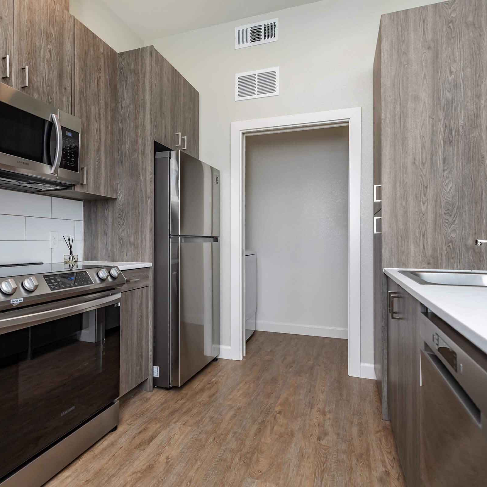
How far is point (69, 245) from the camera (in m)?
2.521
